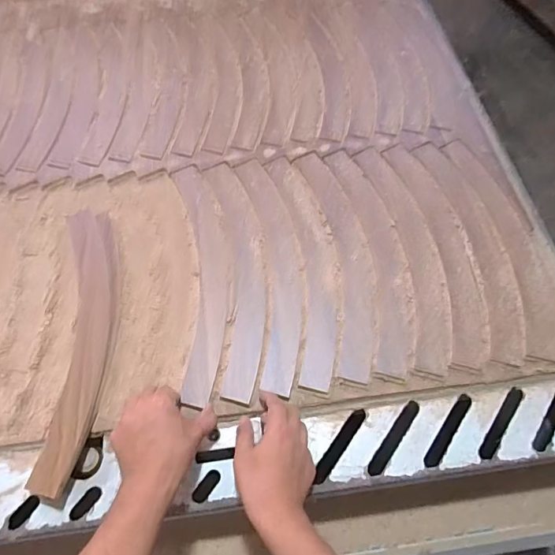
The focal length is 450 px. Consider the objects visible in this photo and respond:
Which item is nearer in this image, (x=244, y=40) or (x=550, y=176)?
(x=244, y=40)

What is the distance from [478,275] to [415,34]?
2.103ft

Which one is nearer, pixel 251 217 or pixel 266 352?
pixel 266 352

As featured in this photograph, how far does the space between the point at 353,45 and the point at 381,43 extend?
6.5 centimetres

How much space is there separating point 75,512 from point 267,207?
544 millimetres

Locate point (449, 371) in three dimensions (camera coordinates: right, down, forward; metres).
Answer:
(0.257, 0.141, 0.670)

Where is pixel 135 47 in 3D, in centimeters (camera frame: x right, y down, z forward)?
(-32.3, -52.1, 101.6)

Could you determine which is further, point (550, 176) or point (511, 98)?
point (511, 98)

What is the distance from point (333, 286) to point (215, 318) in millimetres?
194

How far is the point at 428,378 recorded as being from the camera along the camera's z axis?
0.667 m

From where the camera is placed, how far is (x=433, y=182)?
0.834m

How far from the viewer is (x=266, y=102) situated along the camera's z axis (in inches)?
36.44

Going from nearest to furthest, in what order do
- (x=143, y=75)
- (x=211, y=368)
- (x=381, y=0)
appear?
(x=211, y=368)
(x=143, y=75)
(x=381, y=0)

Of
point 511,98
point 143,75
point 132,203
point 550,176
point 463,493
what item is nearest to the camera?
point 463,493

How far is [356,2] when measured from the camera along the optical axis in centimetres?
109.3

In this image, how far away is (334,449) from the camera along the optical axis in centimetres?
62.9

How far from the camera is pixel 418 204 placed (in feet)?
2.664

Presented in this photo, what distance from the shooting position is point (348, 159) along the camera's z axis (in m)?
0.860

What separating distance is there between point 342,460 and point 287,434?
0.117 m

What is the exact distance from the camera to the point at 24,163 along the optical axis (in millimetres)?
852

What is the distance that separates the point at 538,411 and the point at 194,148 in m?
0.735

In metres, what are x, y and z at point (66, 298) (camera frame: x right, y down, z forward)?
(-0.338, 0.033, 0.718)

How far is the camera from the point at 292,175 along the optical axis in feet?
2.750
